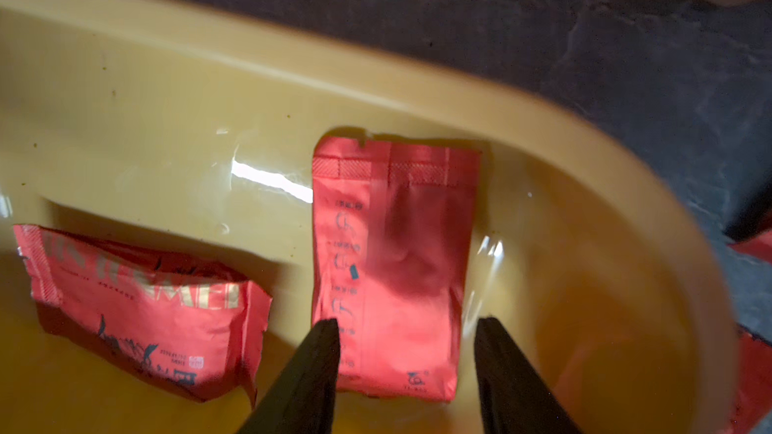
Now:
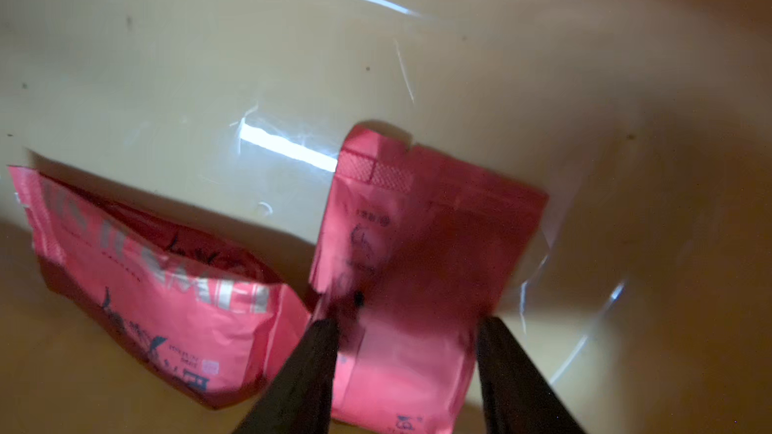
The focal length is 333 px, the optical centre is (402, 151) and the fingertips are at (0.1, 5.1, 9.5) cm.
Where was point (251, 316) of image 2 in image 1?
[226, 311]
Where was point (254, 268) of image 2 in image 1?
[225, 274]
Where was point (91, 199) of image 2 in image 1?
[87, 240]
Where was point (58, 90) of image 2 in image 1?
[57, 148]
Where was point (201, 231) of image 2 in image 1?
[180, 253]
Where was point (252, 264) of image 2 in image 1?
[223, 271]
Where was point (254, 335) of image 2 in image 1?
[230, 327]
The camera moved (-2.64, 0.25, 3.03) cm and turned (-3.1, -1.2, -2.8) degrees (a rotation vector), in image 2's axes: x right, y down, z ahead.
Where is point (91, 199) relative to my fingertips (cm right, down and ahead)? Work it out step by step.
In image 1: (87, 240)
Lens distortion: small
Corrected for the turn = (87, 240) rotated by (3.1, 1.2, 2.8) degrees = (100, 205)
Disparity in x = 100 - 91 = 9 px, too small to triangulate
Estimated depth: about 10.9 cm
Right of the camera = (x - centre x) * depth / focal length = (91 - 402) * 10.9 / 333 = -10.2 cm
Down from the camera = (y - centre y) * depth / focal length = (199 - 151) * 10.9 / 333 = 1.6 cm
From the fingertips = (right, down, depth) - fingertips = (-10.2, 1.6, 10.9) - (0.1, 5.1, 9.5) = (-10.3, -3.5, 1.4) cm
Between the fingers? no
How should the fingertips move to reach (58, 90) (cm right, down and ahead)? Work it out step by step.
In image 1: (57, 148)
Lens distortion: small, but non-square pixels can throw off triangulation
Estimated depth: about 10.0 cm
Right of the camera = (x - centre x) * depth / focal length = (58 - 402) * 10.0 / 333 = -10.3 cm
Down from the camera = (y - centre y) * depth / focal length = (90 - 151) * 10.0 / 333 = -1.8 cm
From the fingertips = (right, down, depth) - fingertips = (-10.3, -1.8, 10.0) - (0.1, 5.1, 9.5) = (-10.4, -6.9, 0.5) cm
Between the fingers? no
